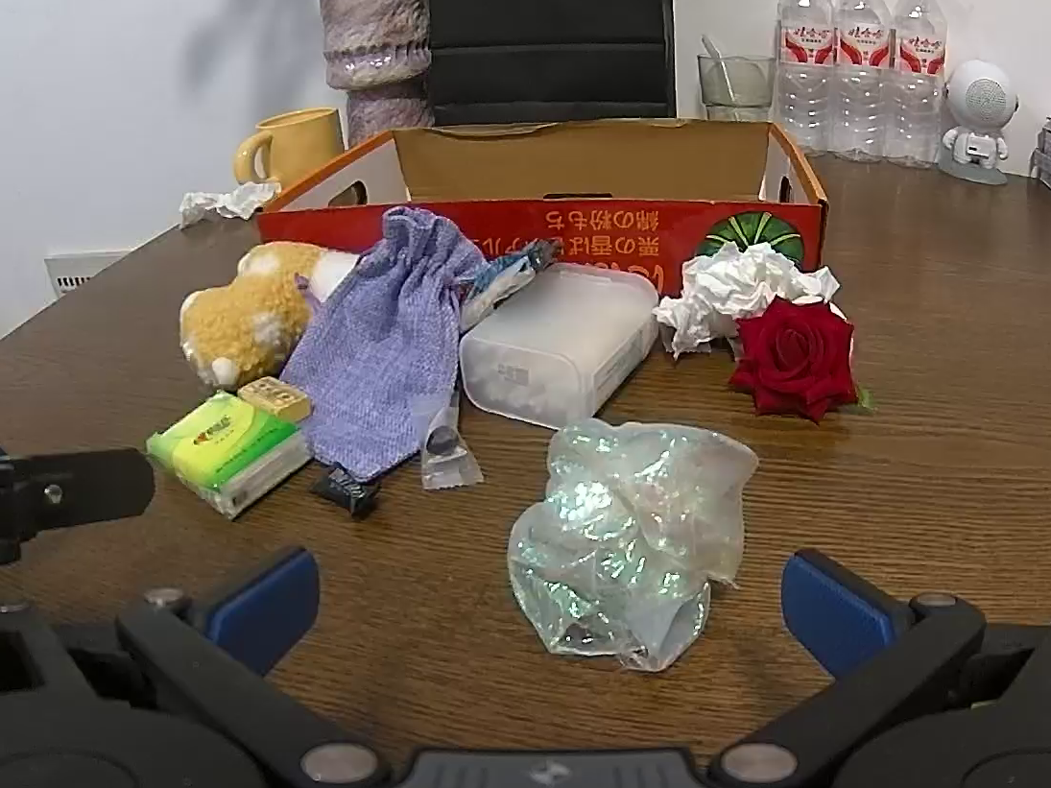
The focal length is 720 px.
Which way does the white tissue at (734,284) need to move, left or right, to be horizontally centred in the photo? Return JSON.

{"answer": "left"}

Does the yellow plush toy need to move down or up in the image so that it reaches the plastic bag at (628,539)? Return JSON.

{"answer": "down"}

Would a 3.6 cm gap between the fingers be too small for the plastic bag at (628,539)? Return JSON.

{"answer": true}

what move in the camera's directions, left/right, up/down and forward/back, gets the red cardboard box at (580,171) to where the yellow mug at (292,145) is? (in cm) A rough figure will do. Count right and up and forward as positive. Return JSON.

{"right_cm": -30, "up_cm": 8, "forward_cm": 12}

Quick one: in the image, is the yellow plush toy right of the plastic bag at (628,539) or left of it? Return JSON.

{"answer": "left"}

which direction in depth does the white tissue travel to get to the red cardboard box at (580,171): farther from the camera or closer to it? Return JSON.

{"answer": "farther"}

Direction in the image for moving the plastic bag at (628,539) to the white tissue? Answer up or down. Return JSON.

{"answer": "up"}

hey, quick one: if someone slid the plastic bag at (628,539) over to the red cardboard box at (580,171), would it be getting closer to the camera or farther from it? Return JSON.

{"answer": "farther"}

